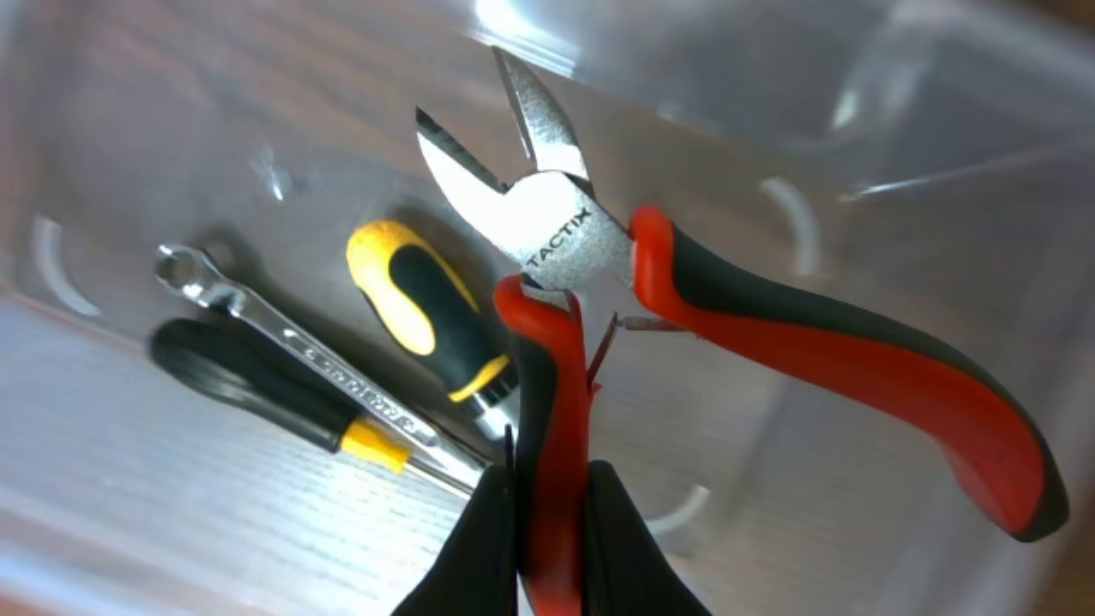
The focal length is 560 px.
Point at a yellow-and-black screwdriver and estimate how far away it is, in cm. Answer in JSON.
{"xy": [413, 288], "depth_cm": 18.6}
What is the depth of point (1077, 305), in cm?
21.3
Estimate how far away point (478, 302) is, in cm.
21.1
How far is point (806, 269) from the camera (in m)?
0.211
